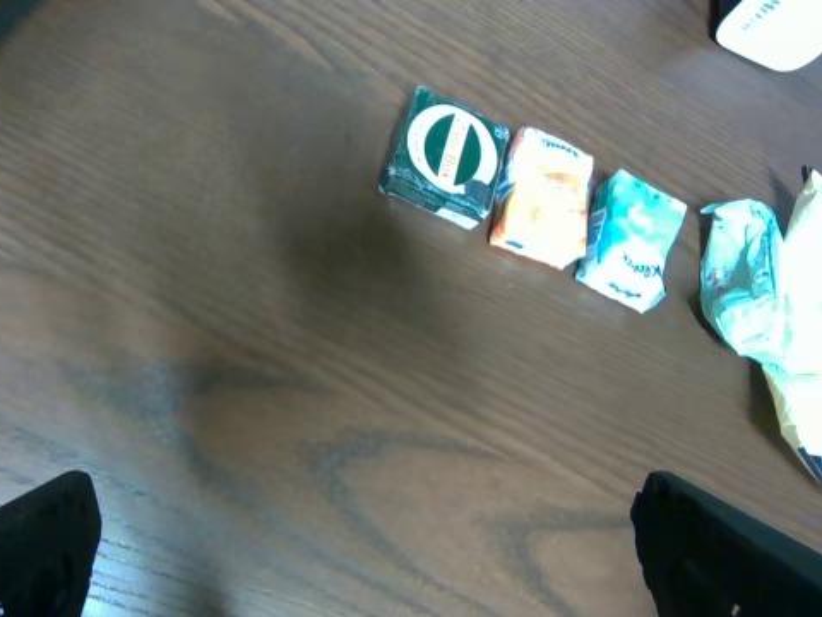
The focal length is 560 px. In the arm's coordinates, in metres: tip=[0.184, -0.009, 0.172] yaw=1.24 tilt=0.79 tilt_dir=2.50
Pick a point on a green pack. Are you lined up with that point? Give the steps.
Green pack: pixel (447, 153)
Where the gripper would land if lowered straight down: (246, 483)
Error right in the picture ~ 0.096 m
Error up in the picture ~ 0.178 m
Picture right, in the arm's axes = (cos(yaw), sin(yaw)) = (cos(1.24), sin(1.24)) = (0.325, 0.946)
Picture up, in the arm's axes = (-sin(yaw), cos(yaw)) = (-0.946, 0.325)
Move = error right * picture right + error up * picture up = 0.096 * (0.325, 0.946) + 0.178 * (-0.946, 0.325) = (-0.137, 0.149) m
Goal = tip + move = (0.184, -0.009) + (-0.137, 0.149) = (0.047, 0.140) m
Length of the move = sqrt((-0.137)**2 + 0.149**2) = 0.202 m
Lined up (within 0.02 m)? 0.202 >= 0.02, so no
